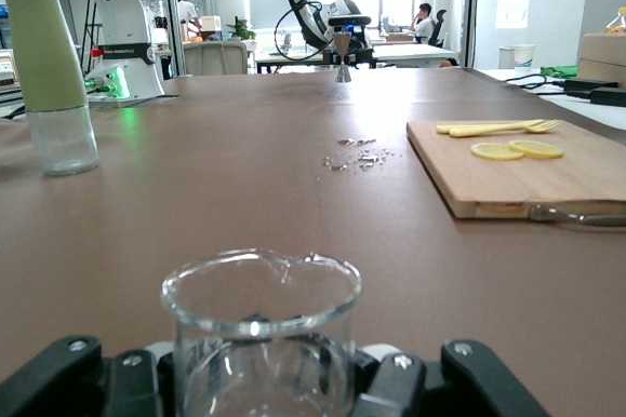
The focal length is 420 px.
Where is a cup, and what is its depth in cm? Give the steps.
Location: (265, 350)
Edge pixels: (175, 337), (350, 337)
Span in pixels = 350 - 175 = 175 px
Physical span ≈ 5.2 cm
Depth = focal length · physical span / span in pixels = 420 · 5.2 / 175 = 12.5 cm
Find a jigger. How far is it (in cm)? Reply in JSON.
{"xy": [342, 38], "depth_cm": 111.1}
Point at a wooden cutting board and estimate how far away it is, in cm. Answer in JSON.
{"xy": [601, 175], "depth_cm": 40.3}
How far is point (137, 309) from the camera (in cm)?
26.2
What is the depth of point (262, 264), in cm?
17.1
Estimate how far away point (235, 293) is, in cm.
15.6
